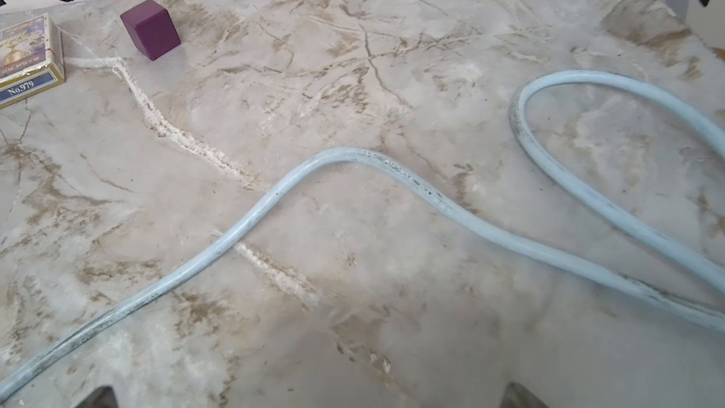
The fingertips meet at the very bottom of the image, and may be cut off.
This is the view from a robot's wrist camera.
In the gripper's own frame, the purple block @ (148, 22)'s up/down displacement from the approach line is 6.0 cm up.
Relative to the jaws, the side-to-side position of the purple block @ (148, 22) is 12.7 cm to the left.
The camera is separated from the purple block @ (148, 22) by 29.7 cm.
